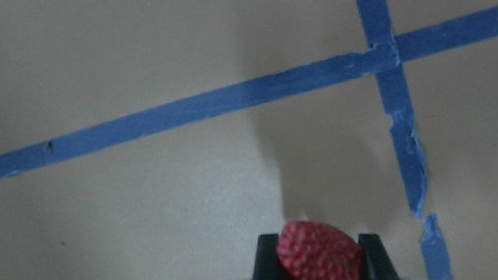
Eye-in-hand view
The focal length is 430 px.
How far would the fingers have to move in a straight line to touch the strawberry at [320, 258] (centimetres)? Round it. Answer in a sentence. The strawberry at [320, 258] sits 3 cm from the gripper's fingertips.
